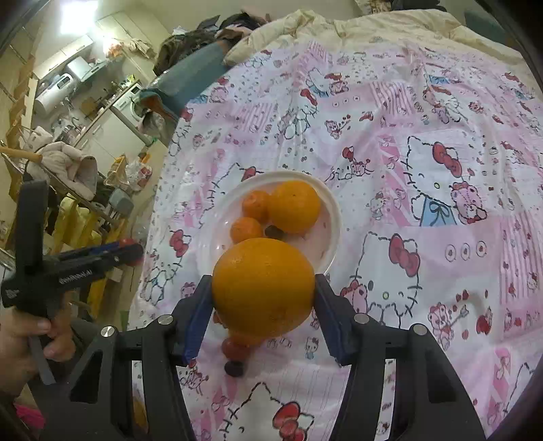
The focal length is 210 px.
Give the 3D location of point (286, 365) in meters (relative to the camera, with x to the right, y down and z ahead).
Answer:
(0.025, 0.148, 0.187)

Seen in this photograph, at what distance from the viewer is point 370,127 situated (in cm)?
27.1

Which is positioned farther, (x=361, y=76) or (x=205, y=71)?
(x=205, y=71)

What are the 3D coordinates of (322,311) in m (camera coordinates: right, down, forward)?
(0.029, 0.041, 0.092)

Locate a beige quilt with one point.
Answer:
(390, 30)

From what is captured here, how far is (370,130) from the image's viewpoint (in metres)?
0.27

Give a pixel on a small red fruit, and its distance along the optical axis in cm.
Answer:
(235,349), 20.2 cm

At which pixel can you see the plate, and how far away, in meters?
(334, 217), 0.230 meters

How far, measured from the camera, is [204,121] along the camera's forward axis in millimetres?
449

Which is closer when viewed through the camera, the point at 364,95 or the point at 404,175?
the point at 404,175

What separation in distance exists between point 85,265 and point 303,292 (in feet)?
0.57

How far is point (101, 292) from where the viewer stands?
3.500ft

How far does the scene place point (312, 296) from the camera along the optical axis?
10.7 centimetres

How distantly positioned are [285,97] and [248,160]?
0.604 feet

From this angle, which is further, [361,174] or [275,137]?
[275,137]

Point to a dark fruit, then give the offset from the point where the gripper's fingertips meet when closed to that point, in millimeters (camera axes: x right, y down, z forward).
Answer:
(233, 367), offset (-35, 129, 73)

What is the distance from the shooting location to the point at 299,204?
22.9 cm

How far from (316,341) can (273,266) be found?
138mm

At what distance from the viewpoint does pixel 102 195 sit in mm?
1736

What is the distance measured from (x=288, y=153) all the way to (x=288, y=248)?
251mm

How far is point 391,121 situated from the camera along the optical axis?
270 millimetres
